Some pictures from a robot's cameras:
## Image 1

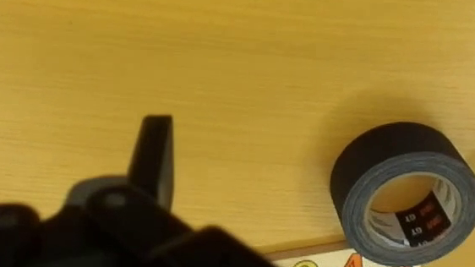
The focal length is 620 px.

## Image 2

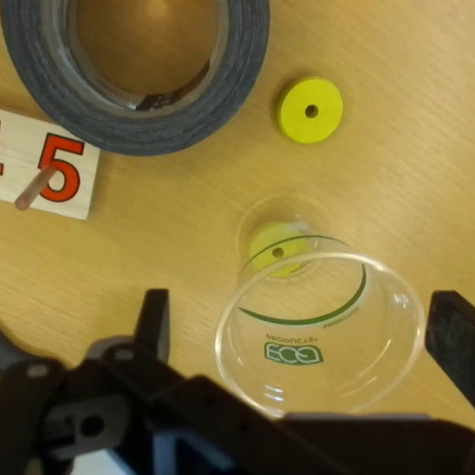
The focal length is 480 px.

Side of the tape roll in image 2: left.
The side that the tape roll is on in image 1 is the right.
